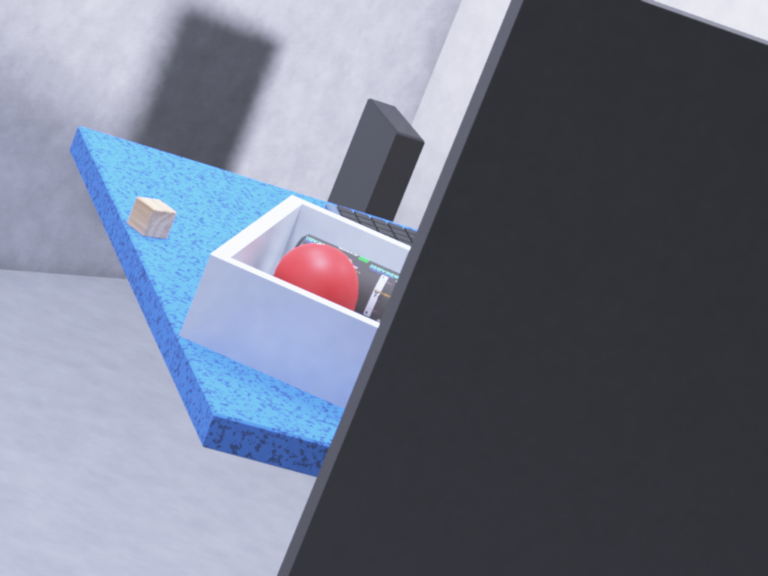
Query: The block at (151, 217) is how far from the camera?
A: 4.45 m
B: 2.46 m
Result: B: 2.46 m
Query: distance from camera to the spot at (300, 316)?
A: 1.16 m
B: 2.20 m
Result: B: 2.20 m
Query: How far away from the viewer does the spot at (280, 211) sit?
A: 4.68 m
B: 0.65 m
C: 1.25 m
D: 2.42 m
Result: D: 2.42 m
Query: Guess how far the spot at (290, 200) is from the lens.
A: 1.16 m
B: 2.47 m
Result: B: 2.47 m
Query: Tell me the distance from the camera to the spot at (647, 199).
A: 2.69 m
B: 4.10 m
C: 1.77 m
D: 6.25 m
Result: C: 1.77 m
